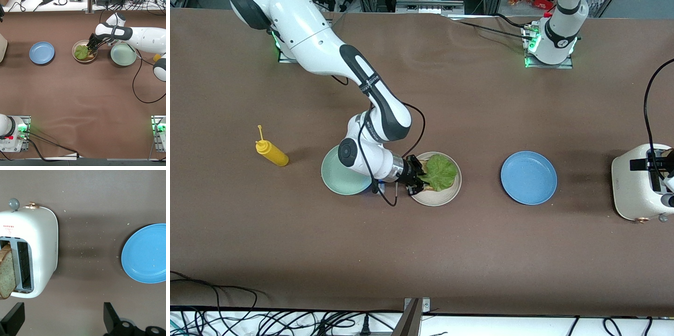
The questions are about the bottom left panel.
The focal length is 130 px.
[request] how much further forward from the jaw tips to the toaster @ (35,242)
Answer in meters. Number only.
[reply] 0.132
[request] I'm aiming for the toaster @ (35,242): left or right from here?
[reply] left
